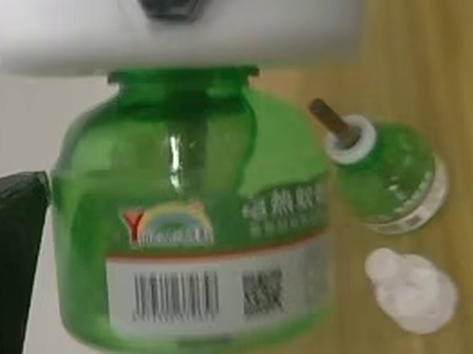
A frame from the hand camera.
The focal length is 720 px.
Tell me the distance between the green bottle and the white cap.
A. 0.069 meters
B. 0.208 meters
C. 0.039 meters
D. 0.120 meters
B
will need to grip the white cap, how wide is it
0.028 meters.
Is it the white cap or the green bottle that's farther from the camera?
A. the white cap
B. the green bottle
A
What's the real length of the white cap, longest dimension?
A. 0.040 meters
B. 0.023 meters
A
